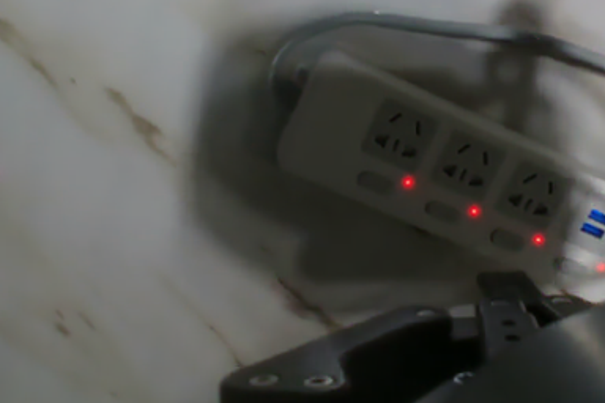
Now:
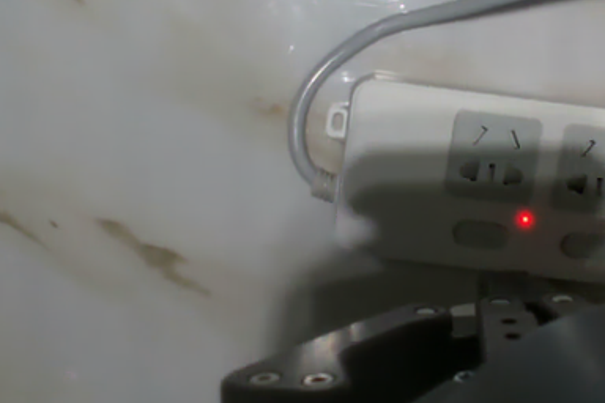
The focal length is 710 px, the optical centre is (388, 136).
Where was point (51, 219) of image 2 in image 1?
[71, 76]
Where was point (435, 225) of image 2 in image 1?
[346, 168]
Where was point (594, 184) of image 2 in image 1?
[460, 173]
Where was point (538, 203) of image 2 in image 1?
[419, 174]
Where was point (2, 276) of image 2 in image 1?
[23, 105]
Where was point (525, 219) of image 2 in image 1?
[407, 182]
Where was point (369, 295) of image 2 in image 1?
[286, 198]
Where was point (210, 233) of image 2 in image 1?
[186, 122]
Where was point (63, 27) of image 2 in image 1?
out of view
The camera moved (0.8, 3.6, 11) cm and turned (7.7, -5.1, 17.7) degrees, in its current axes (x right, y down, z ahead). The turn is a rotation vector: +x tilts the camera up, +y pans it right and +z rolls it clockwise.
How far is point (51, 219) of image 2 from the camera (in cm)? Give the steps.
Match in image 1: (71, 76)
Lens distortion: small
Corrected for the turn = (71, 76) rotated by (-7.7, 5.1, -17.7) degrees = (153, 257)
Disparity in x = 153 - 51 = 102 px
Pixels from centre = 153 - 388 = -235 px
Depth = (focal length · move right - pixels from centre · move ahead) / disparity = (710 · 0.8 - (-235) · 11) / 102 = (568 - (-2585)) / 102 = 3153 / 102 = 30.9 cm
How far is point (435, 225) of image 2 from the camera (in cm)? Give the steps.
Match in image 1: (346, 168)
Lens distortion: small
Corrected for the turn = (346, 168) rotated by (-7.7, 5.1, -17.7) degrees = (435, 265)
Disparity in y = 265 - 225 = 40 px
Pixels from centre = 265 - 136 = 129 px
Depth = (focal length · move down - pixels from centre · move ahead) / disparity = (710 · 3.6 - 129 · 11) / 40 = (2556 - 1419) / 40 = 1137 / 40 = 28.4 cm
